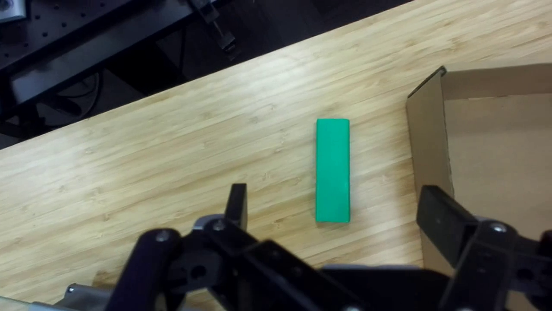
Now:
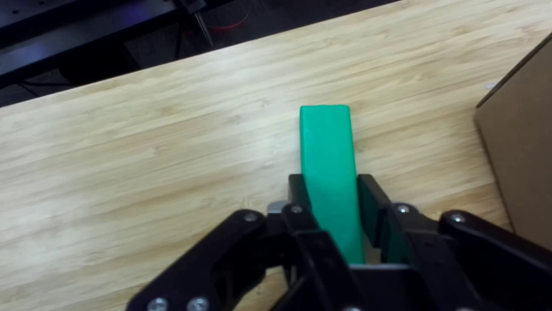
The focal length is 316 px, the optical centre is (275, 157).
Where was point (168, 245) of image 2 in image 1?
[222, 203]
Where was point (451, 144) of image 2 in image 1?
[395, 131]
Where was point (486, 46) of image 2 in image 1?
[425, 55]
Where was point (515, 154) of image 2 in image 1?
[425, 144]
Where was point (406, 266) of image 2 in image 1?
on the gripper
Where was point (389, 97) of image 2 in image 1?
[357, 98]
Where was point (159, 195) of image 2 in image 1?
[212, 173]
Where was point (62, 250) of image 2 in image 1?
[159, 209]
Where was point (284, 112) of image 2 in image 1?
[287, 113]
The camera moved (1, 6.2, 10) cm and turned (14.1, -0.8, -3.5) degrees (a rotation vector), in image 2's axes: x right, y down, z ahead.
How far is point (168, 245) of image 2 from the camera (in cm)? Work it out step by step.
In image 1: (222, 203)
Lens distortion: small
Corrected for the turn = (222, 203) rotated by (-14.1, 0.8, 3.5) degrees = (218, 283)
Shift in x = 218 - 168 = 50 px
Pixels from centre = 218 - 275 = -57 px
Depth = (focal length * move right - pixels from centre * move ahead) / shift = (316 * 1 - (-57) * 10) / 50 = (316 - (-570)) / 50 = 886 / 50 = 17.7 cm
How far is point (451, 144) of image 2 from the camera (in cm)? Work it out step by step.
In image 1: (395, 131)
Lens distortion: small
Corrected for the turn = (395, 131) rotated by (-14.1, 0.8, 3.5) degrees = (401, 217)
Shift in y = 217 - 144 = 73 px
Pixels from centre = 217 - 157 = 60 px
Depth = (focal length * move down - pixels from centre * move ahead) / shift = (316 * 6.2 - 60 * 10) / 73 = (1959.2 - 600) / 73 = 1359.2 / 73 = 18.6 cm
